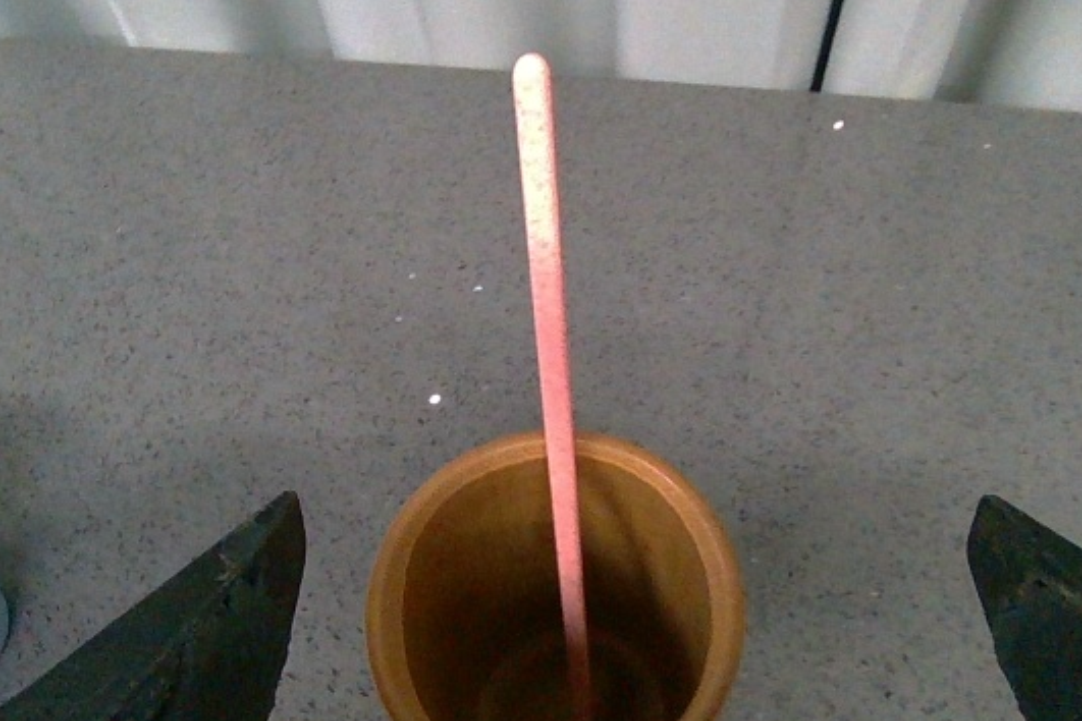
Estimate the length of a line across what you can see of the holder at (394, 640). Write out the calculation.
Physical size ≈ 7.9 cm
Edges: (365, 622), (744, 622)
Apparent size = 744 − 365 = 379 px
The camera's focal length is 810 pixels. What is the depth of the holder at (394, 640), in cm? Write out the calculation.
Distance = focal length × physical size / apparent size = 810 × 7.9 / 379 = 16.9 cm
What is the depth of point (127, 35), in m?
0.565
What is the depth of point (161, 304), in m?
0.405
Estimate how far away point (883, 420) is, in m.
0.345
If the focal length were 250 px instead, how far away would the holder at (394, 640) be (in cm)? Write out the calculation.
Distance = focal length × physical size / apparent size = 250 × 7.9 / 379 = 5.2 cm
